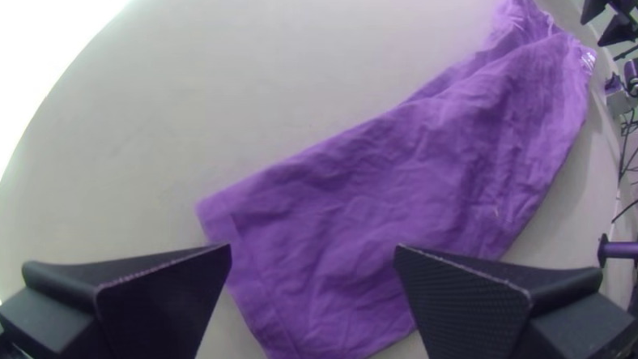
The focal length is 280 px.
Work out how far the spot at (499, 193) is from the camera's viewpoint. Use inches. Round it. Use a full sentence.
The distance from the camera to the spot at (499, 193) is 8 in.
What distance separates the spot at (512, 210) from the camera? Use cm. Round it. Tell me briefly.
The spot at (512, 210) sits 21 cm from the camera.
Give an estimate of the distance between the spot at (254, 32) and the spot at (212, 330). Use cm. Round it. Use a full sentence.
The actual distance between the spot at (254, 32) and the spot at (212, 330) is close to 26 cm.
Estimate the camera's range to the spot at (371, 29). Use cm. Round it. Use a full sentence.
The spot at (371, 29) lies at roughly 24 cm from the camera.
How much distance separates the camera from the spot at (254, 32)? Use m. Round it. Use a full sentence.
The camera sees the spot at (254, 32) at a depth of 0.22 m.
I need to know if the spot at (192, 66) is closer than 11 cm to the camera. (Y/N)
N
